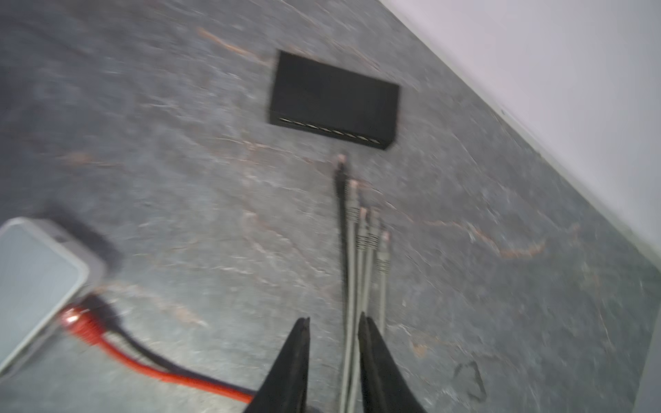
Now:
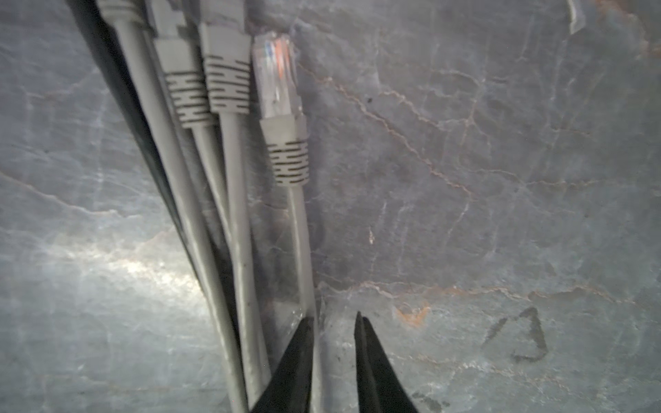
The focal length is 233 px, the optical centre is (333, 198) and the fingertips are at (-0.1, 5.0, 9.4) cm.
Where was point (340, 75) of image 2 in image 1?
[399, 242]
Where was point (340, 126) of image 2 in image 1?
[397, 258]
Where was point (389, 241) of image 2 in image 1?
[410, 306]
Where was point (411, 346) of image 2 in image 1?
[417, 368]
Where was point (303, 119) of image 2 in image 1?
[389, 254]
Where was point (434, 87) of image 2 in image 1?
[428, 251]
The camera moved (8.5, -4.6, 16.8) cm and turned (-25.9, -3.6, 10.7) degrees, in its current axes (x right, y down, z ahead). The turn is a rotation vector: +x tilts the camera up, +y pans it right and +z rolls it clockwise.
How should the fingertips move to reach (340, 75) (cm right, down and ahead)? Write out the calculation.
In image 1: (399, 242)
Lens distortion: small
With the camera's turn undone = (399, 242) rotated by (25.9, 3.6, -10.7) degrees = (415, 120)
Parallax in x = 415 − 340 = 75 px
Pixels from centre = 415 − 333 = 82 px
Depth = (focal length × move right − pixels from centre × move ahead) ÷ parallax = (233 × 8.5 − 82 × 16.8) ÷ 75 = (1980.5 − 1377.6) ÷ 75 = 602.9 ÷ 75 = 8.0 cm
Right of the camera ≈ 0.2 cm
Down from the camera ≈ -4.0 cm
Offset = (right, down, depth) − fingertips = (0.2, -4.0, 8.0) − (-0.1, 5.0, 9.4) = (0.3, -9.0, -1.4) cm
Between the fingers? no
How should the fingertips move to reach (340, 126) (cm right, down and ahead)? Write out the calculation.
In image 1: (397, 258)
Lens distortion: small
With the camera's turn undone = (397, 258) rotated by (25.9, 3.6, -10.7) degrees = (413, 137)
Parallax in x = 413 − 340 = 73 px
Pixels from centre = 413 − 333 = 80 px
Depth = (focal length × move right − pixels from centre × move ahead) ÷ parallax = (233 × 8.5 − 80 × 16.8) ÷ 73 = (1980.5 − 1344) ÷ 73 = 636.5 ÷ 73 = 8.7 cm
Right of the camera ≈ 0.2 cm
Down from the camera ≈ -2.5 cm
Offset = (right, down, depth) − fingertips = (0.2, -2.5, 8.7) − (-0.1, 5.0, 9.4) = (0.3, -7.5, -0.7) cm
Between the fingers? no
